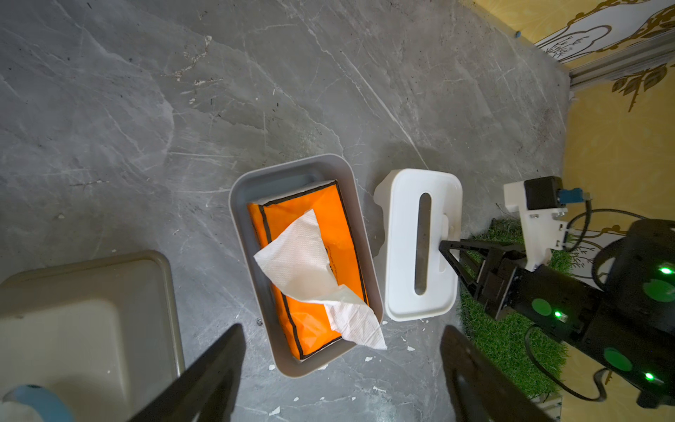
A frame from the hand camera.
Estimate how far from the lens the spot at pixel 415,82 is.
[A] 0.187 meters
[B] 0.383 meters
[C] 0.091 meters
B
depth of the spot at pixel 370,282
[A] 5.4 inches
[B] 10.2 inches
B
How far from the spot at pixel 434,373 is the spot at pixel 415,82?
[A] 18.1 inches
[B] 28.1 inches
A
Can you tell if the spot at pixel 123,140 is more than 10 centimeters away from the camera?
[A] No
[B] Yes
B
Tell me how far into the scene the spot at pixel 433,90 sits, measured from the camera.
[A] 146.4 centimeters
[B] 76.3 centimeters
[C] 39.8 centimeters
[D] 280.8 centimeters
C
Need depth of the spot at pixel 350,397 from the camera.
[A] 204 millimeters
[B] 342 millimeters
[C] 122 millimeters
B
